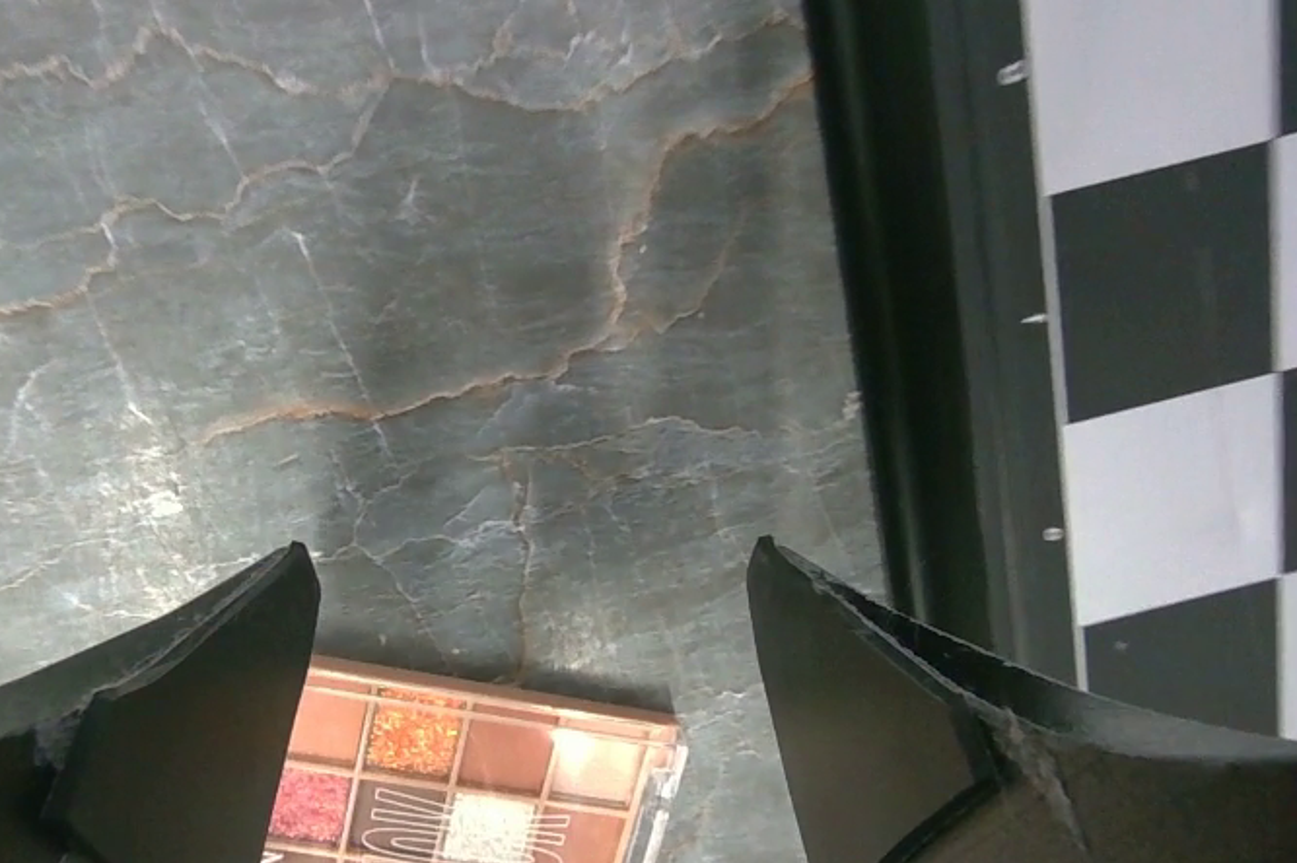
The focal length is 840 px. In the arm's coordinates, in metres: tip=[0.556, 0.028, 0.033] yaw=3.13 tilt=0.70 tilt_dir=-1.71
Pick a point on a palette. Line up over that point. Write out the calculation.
Palette: pixel (469, 795)
Going straight down, the gripper lands at: (522, 536)
Error right in the image ≈ -0.011 m
Error up in the image ≈ -0.055 m
Image right, in the arm's axes = (cos(yaw), sin(yaw)) = (cos(3.13), sin(3.13)) = (-1.000, 0.012)
Image up, in the arm's axes = (-sin(yaw), cos(yaw)) = (-0.012, -1.000)
Move = error right * image right + error up * image up = -0.011 * (-1.000, 0.012) + (-0.055) * (-0.012, -1.000) = (0.012, 0.055) m
Goal = tip + move = (0.556, 0.028) + (0.012, 0.055) = (0.568, 0.083) m
Distance to move = sqrt(0.012^2 + 0.055^2) = 0.056 m
Lined up before the move (within 0.02 m)? 0.056 >= 0.02, so no
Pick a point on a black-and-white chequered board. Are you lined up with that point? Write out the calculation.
Black-and-white chequered board: pixel (1218, 292)
Going straight down, the gripper lands at: (522, 536)
Error right in the image ≈ 0.103 m
Error up in the image ≈ 0.048 m
Image right, in the arm's axes = (cos(yaw), sin(yaw)) = (cos(3.13), sin(3.13)) = (-1.000, 0.012)
Image up, in the arm's axes = (-sin(yaw), cos(yaw)) = (-0.012, -1.000)
Move = error right * image right + error up * image up = 0.103 * (-1.000, 0.012) + 0.048 * (-0.012, -1.000) = (-0.104, -0.047) m
Goal = tip + move = (0.556, 0.028) + (-0.104, -0.047) = (0.452, -0.019) m
Distance to move = sqrt((-0.104)^2 + (-0.047)^2) = 0.114 m
Lined up (within 0.02 m)? 0.114 >= 0.02, so no
